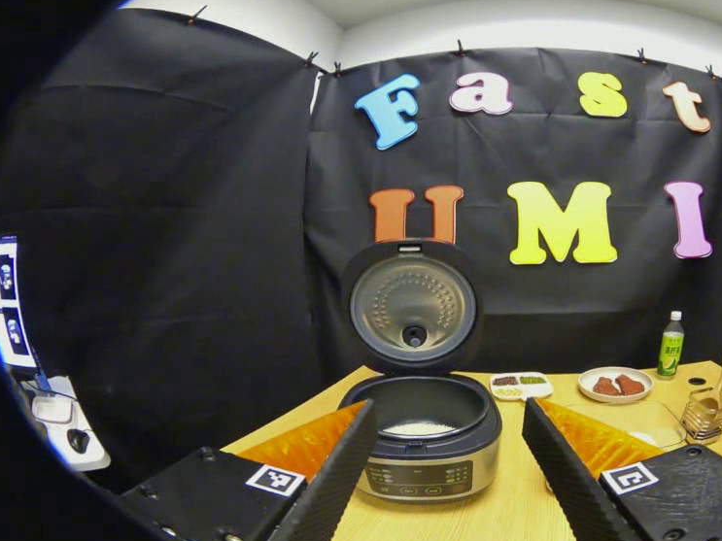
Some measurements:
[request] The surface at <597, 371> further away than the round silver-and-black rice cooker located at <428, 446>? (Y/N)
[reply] Y
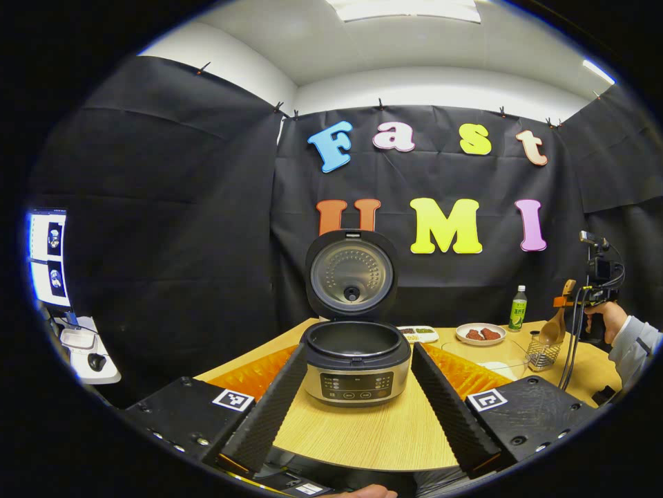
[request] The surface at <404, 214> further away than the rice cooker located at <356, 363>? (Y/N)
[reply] Y
